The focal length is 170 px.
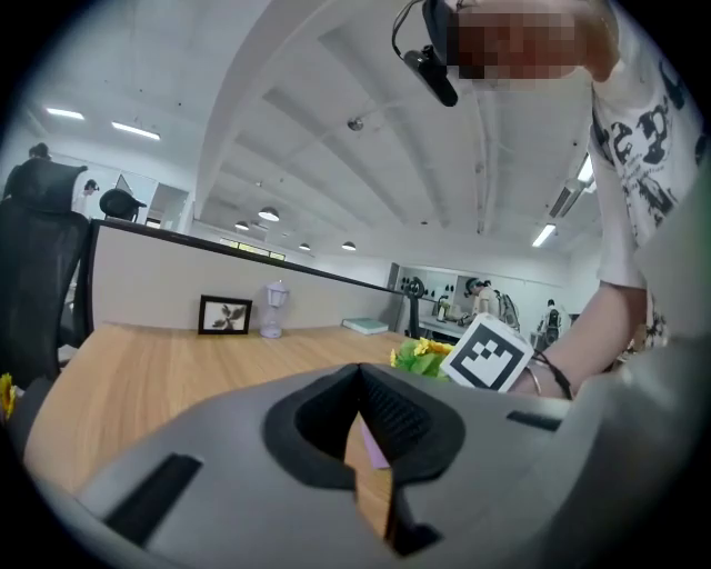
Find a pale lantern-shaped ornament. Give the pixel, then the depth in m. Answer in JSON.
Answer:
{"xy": [273, 309], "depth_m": 0.527}

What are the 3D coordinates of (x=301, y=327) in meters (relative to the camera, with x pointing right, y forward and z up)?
(-0.236, 0.683, -0.192)

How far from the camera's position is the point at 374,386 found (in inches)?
3.29

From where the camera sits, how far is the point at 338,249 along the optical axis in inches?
259.87

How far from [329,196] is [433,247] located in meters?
3.743

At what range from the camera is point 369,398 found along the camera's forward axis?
88 millimetres

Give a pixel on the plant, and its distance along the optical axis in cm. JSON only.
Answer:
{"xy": [419, 353], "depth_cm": 27.6}

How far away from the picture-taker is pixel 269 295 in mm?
509

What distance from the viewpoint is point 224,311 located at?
0.412 metres

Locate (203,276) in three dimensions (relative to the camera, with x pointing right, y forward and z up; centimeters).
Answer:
(-42.9, 37.3, 1.8)

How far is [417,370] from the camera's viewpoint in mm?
258

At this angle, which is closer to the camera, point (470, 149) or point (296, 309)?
point (296, 309)

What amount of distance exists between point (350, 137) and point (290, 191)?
253.7 cm

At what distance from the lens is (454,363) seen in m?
0.131

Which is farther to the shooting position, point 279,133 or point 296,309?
point 279,133

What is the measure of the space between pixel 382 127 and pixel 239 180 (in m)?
3.993

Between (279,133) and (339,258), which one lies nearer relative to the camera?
(279,133)

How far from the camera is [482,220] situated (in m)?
3.668

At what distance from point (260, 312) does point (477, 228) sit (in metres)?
5.823
